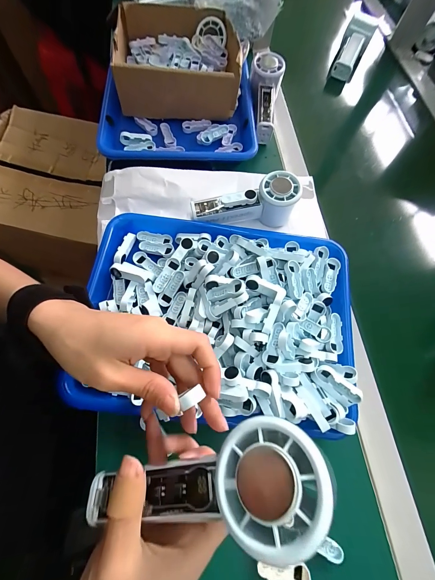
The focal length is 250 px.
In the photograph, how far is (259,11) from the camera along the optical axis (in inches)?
20.38

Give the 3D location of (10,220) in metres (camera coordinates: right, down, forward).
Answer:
(-0.472, -0.159, 0.572)

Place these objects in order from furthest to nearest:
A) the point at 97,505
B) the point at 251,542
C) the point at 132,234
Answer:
the point at 132,234, the point at 97,505, the point at 251,542

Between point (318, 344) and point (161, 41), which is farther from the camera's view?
point (161, 41)

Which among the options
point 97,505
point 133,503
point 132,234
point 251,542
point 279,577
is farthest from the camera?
point 132,234

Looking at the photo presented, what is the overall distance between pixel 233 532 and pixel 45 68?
4.369 ft

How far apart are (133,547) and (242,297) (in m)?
0.22

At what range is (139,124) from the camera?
0.43 m

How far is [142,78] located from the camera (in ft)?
1.23

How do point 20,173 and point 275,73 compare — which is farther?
point 20,173

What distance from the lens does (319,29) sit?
659 mm

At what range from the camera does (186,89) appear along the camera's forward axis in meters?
0.39

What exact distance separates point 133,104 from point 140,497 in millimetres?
521

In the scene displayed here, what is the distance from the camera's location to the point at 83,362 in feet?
0.54

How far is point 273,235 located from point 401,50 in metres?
0.66

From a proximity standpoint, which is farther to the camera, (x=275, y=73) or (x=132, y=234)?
(x=275, y=73)

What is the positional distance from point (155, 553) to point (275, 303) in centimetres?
22.0

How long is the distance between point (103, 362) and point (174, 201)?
28.6cm

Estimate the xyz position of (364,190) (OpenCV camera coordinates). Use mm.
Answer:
(474, -321, 810)

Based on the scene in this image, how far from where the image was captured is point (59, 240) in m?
0.57

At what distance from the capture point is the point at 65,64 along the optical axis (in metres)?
0.84

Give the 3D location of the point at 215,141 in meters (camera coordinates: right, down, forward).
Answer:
(-0.003, -0.257, 0.432)

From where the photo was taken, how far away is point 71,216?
59.9cm
